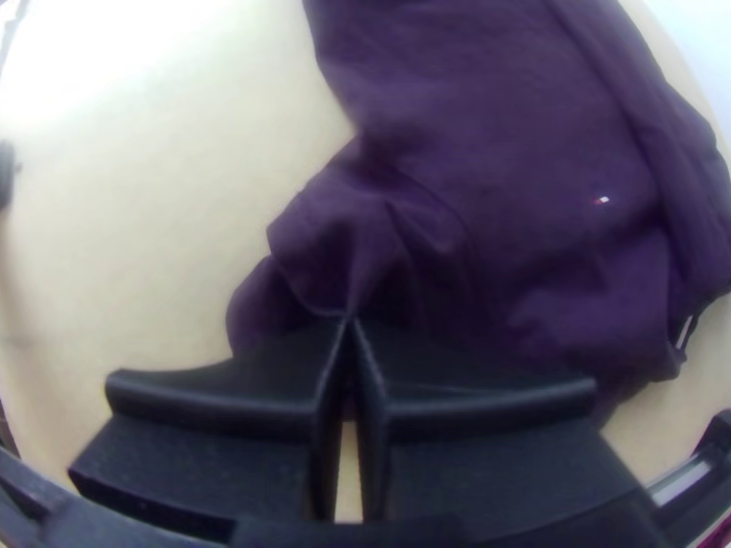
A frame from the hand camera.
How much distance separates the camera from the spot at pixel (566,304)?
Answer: I'd estimate 13.8 cm.
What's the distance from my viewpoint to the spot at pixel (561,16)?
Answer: The spot at pixel (561,16) sits about 18.2 cm away.
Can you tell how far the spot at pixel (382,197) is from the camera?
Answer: Its depth is about 12.0 cm.
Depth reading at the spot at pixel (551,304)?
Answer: Around 13.6 cm.
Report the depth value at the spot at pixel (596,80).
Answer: Depth: 17.1 cm.
